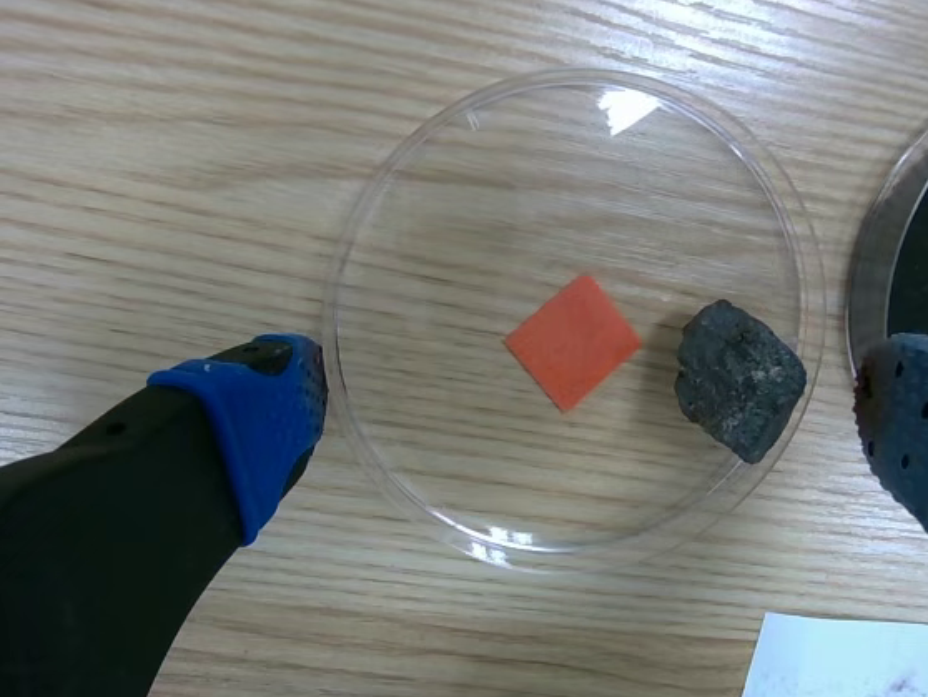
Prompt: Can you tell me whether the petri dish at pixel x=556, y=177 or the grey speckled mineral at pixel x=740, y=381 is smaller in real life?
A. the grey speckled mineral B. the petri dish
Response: A. the grey speckled mineral

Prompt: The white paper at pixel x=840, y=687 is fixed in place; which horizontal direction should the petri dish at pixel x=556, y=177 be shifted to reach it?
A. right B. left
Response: A. right

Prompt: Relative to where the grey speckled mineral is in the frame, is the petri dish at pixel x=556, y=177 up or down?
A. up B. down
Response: A. up

